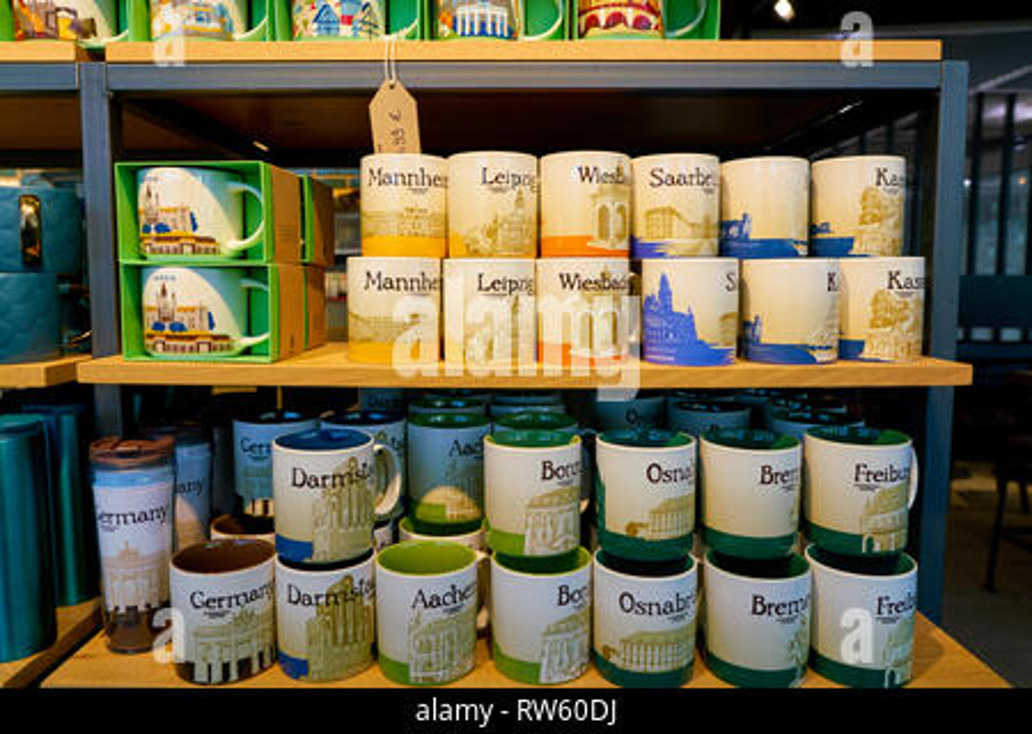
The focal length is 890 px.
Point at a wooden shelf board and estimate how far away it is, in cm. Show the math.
Pixel: (145, 670)
Opposite edges: (42, 684), (991, 670)
Size in pixels = √((991 − 42)² + (684 − 670)²) = 949 px
Real size ≈ 81.7 cm
Depth = focal length × real size ÷ size in pixels = 890 × 81.7 ÷ 949 = 76.6 cm
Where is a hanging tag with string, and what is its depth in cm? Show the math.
Pixel: (393, 111)
Opposite edges: (388, 37), (397, 152)
Size in pixels = √((397 − 388)² + (152 − 37)²) = 115 px
Real size ≈ 10.0 cm
Depth = focal length × real size ÷ size in pixels = 890 × 10.0 ÷ 115 = 77.4 cm
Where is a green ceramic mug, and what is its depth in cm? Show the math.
Pixel: (645, 494)
Opposite edges: (643, 430), (647, 560)
Size in pixels = √((647 − 643)² + (560 − 430)²) = 130 px
Real size ≈ 11.0 cm
Depth = focal length × real size ÷ size in pixels = 890 × 11.0 ÷ 130 = 75.3 cm
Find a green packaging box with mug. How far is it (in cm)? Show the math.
Pixel: (246, 184)
Opposite edges: (115, 205), (301, 214)
Size in pixels = √((301 − 115)² + (214 − 205)²) = 186 px
Real size ≈ 16.3 cm
Depth = focal length × real size ÷ size in pixels = 890 × 16.3 ÷ 186 = 78.0 cm
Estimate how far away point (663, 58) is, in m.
0.774
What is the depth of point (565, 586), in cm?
74.8
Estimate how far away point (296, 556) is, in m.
0.753
